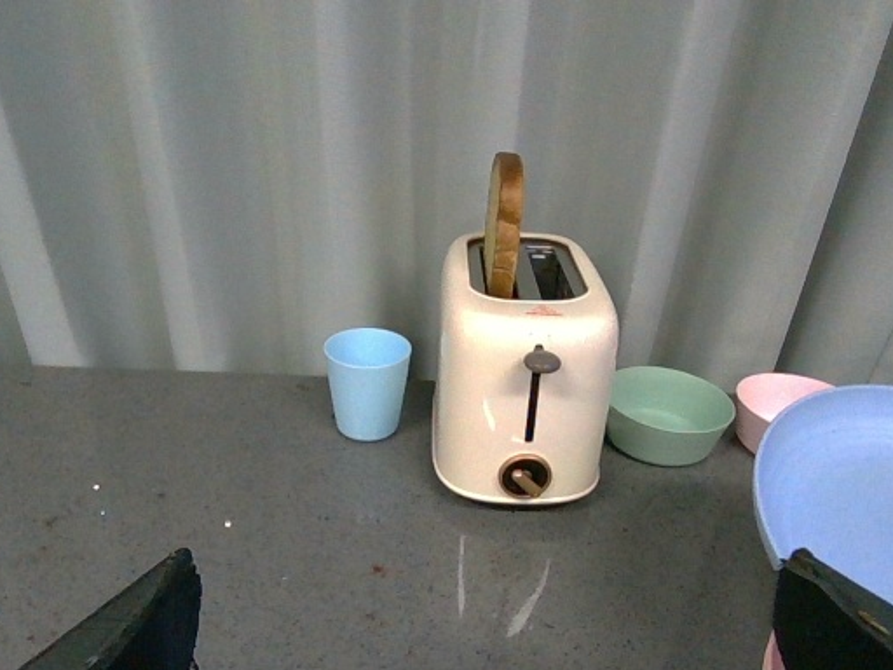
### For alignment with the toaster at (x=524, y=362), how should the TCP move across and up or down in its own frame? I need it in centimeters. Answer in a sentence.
The sideways and vertical offset from the gripper's axis to the toaster at (x=524, y=362) is 6.2 cm to the right and 13.0 cm down.

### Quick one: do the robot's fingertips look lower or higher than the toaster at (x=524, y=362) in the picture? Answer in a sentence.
The robot's fingertips are lower in the picture.

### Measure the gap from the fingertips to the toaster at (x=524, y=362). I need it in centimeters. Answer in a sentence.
The gap from the gripper tips to the toaster at (x=524, y=362) is around 38.8 cm.

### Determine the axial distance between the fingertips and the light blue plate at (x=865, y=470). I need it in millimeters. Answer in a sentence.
Ignoring sideways offset, the light blue plate at (x=865, y=470) is ahead of the fingertips along the gripper's axis by 237 mm.

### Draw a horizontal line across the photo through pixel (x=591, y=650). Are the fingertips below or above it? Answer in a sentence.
In the photo, the fingertips are above pixel (x=591, y=650).

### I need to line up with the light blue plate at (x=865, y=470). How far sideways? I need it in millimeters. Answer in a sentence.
The lateral offset of the light blue plate at (x=865, y=470) from the gripper fingertips is 234 mm to the right.

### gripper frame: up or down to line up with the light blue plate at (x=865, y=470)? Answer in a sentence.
For pointing at the light blue plate at (x=865, y=470), the required vertical shift in the tool frame is down.

